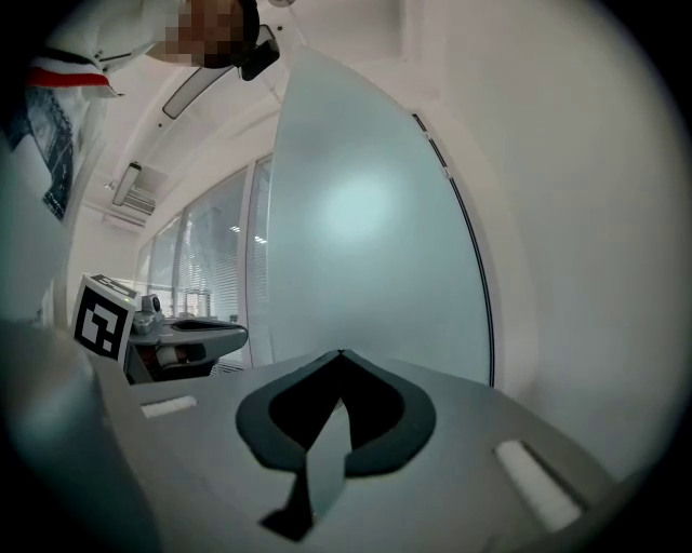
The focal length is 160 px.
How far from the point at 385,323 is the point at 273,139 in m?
1.58

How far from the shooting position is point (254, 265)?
0.89 metres

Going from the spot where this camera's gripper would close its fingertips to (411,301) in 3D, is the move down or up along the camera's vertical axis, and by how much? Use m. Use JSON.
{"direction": "down", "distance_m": 0.075}

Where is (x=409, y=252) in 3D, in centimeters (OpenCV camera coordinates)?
(28.0, -8.7, 69.0)

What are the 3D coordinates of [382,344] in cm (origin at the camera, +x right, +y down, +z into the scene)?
(15.7, 31.2, 66.0)

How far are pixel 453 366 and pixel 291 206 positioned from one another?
1146 mm

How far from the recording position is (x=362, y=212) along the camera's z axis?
774 mm

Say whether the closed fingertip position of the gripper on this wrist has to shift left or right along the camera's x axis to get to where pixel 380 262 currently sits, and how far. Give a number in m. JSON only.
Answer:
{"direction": "right", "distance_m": 0.160}

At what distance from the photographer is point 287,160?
3.190 ft

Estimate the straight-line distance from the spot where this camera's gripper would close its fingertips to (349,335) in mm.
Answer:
637

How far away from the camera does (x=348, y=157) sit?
0.85 m

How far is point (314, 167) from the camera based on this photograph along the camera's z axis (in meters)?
0.90

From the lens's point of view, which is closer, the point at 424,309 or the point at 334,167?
the point at 424,309

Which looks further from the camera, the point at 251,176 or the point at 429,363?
the point at 251,176

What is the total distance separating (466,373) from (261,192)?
154.6 cm

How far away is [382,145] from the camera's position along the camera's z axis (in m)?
0.81

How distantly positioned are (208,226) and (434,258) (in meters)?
1.61

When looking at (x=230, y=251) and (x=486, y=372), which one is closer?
(x=486, y=372)

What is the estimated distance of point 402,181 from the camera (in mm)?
745

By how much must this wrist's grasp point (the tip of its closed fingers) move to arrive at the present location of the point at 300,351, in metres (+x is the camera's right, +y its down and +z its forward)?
(-0.217, 0.340, 0.633)

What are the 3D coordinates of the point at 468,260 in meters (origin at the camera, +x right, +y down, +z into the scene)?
(0.538, -0.048, 0.616)

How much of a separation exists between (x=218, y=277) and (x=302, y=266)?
2.192 feet

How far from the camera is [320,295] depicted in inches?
30.03

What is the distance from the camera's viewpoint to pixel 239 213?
3.283 ft

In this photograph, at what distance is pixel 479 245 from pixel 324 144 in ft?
3.53
